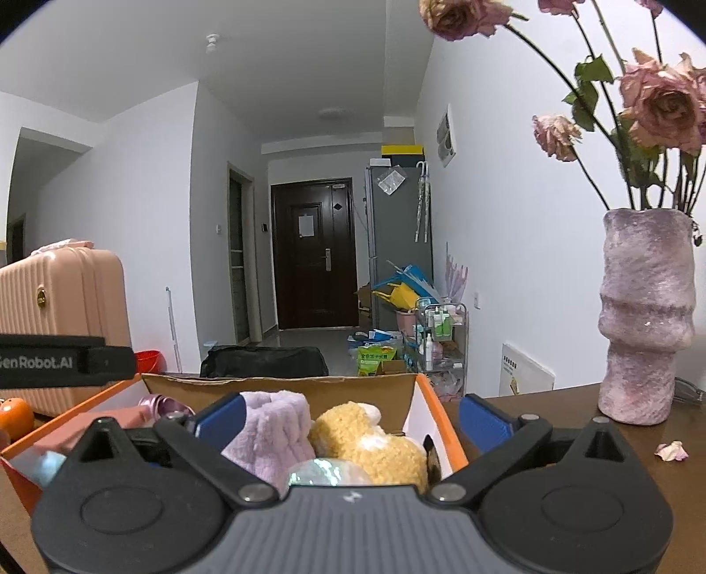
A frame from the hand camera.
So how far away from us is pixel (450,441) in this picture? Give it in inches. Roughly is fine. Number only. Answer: 7
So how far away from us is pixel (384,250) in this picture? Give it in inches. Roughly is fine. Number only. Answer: 111
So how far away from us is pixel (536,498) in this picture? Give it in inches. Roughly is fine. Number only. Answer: 2
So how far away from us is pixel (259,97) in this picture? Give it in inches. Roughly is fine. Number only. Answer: 109
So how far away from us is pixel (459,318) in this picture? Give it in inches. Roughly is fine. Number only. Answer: 70
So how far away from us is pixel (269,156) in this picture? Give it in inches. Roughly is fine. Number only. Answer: 170
